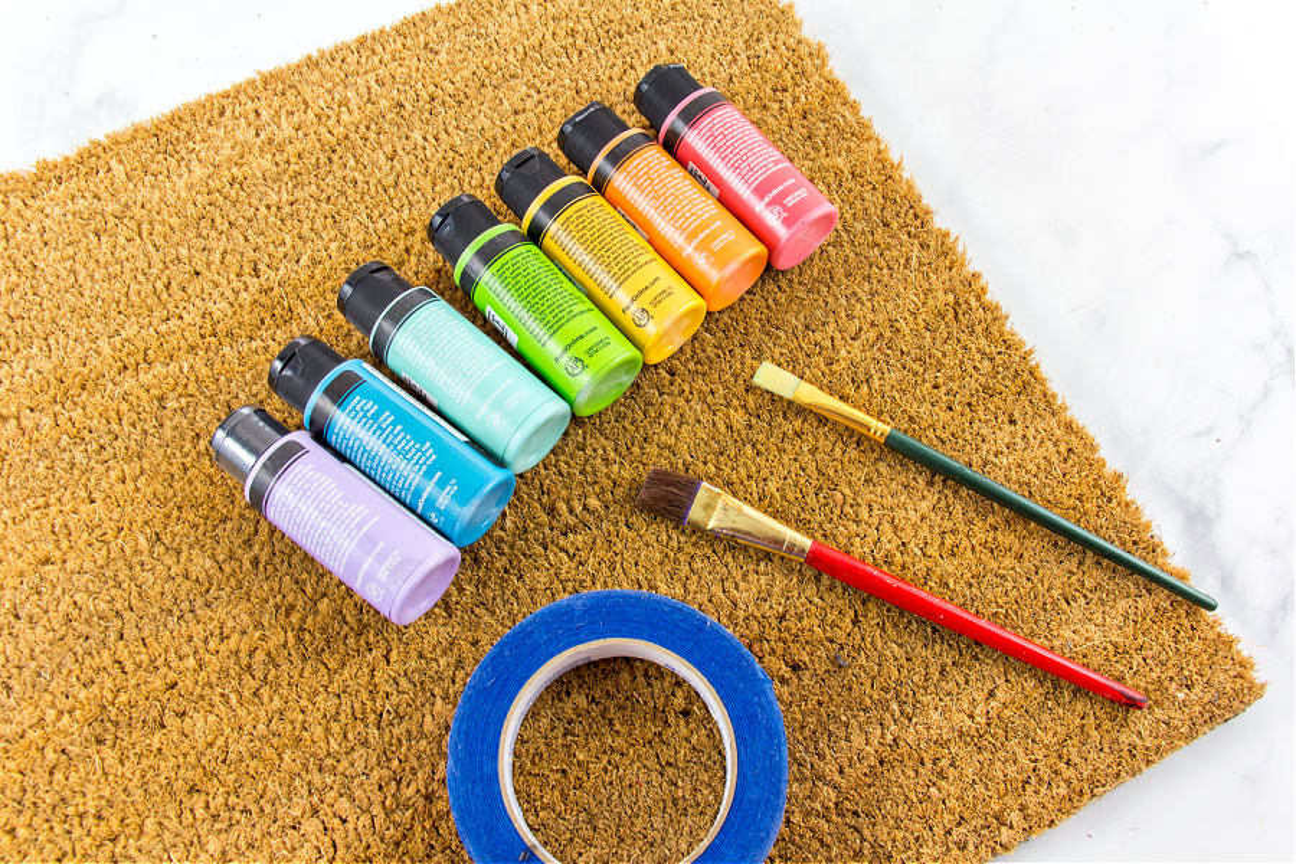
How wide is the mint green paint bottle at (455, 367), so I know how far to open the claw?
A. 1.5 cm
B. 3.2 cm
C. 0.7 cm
B.
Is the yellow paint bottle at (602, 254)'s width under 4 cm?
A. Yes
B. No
A.
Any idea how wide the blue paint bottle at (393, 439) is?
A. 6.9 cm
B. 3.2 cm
B.
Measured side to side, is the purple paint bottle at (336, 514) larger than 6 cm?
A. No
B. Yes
A.
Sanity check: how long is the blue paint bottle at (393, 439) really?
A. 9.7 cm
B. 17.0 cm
A.
